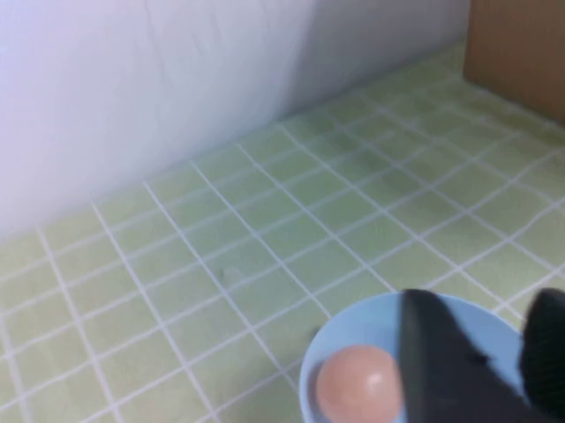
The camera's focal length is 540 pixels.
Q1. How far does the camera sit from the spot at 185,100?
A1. Maybe 50.1 centimeters.

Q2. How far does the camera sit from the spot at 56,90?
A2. Maybe 43.1 centimeters.

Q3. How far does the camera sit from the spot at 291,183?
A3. Maybe 49.6 centimeters.

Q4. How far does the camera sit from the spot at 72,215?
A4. Maybe 49.9 centimeters.

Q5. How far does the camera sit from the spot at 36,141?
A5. Maybe 44.6 centimeters.

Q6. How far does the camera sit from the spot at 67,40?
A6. Maybe 41.4 centimeters.

